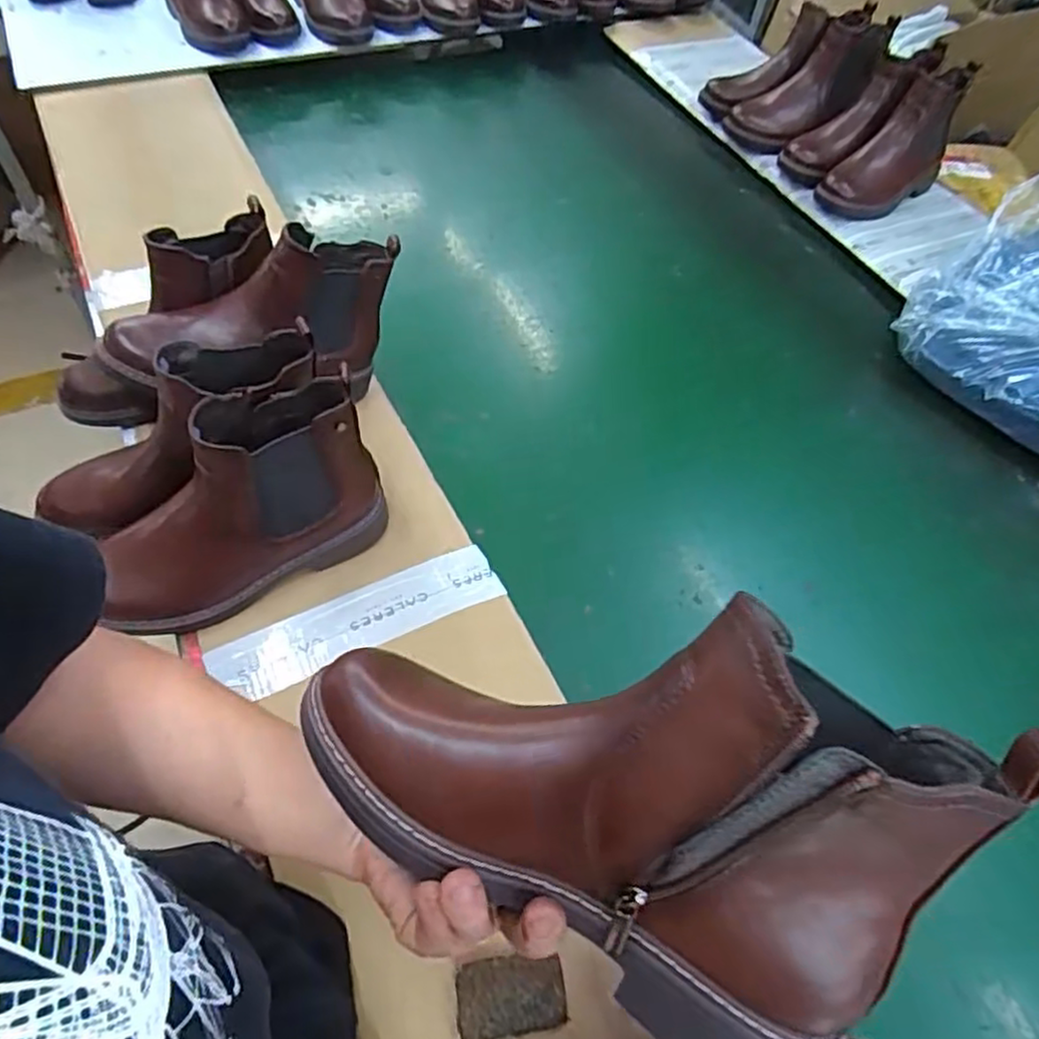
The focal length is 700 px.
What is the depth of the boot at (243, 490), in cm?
56.6
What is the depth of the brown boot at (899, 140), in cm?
100.9
